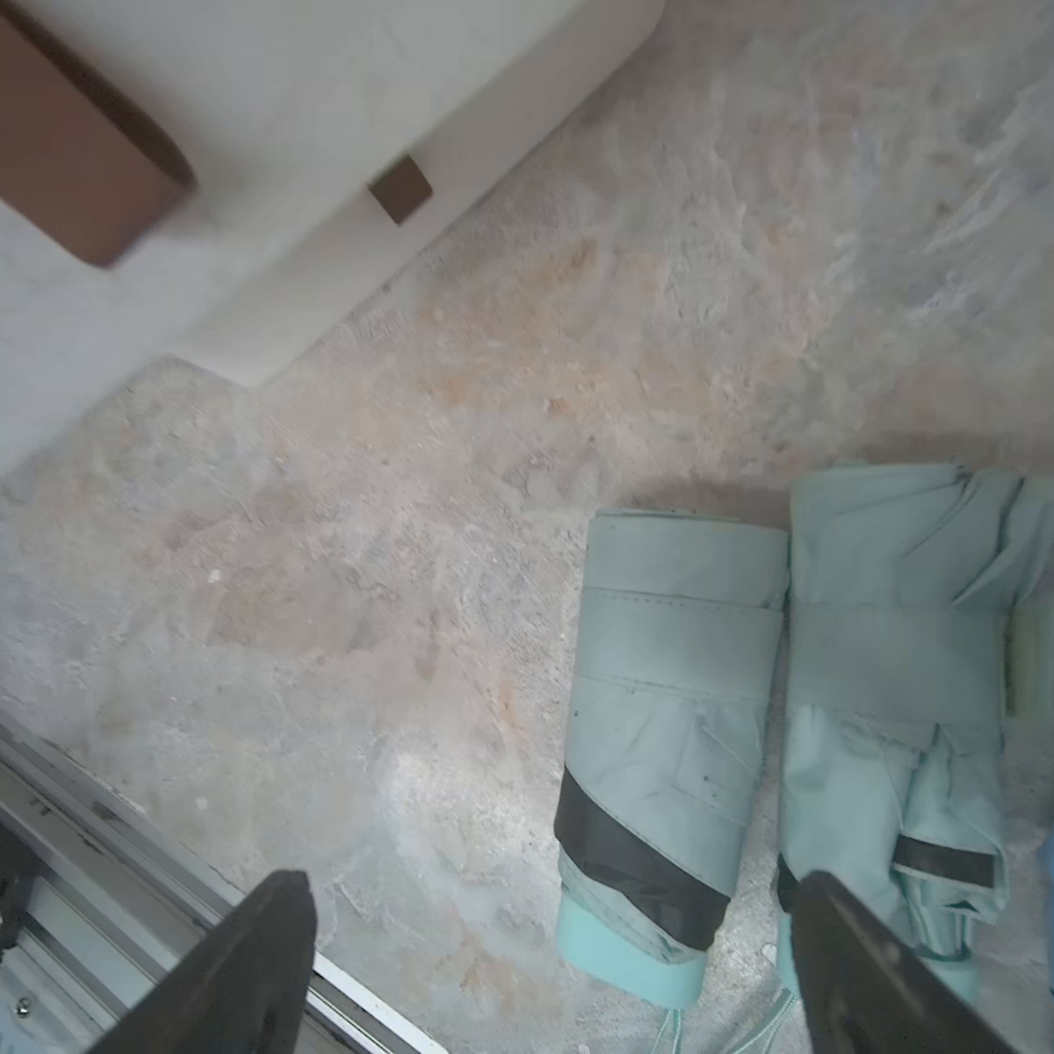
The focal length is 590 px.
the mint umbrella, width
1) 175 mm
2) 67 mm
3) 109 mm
2)
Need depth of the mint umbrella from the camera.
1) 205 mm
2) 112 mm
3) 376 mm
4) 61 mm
1)
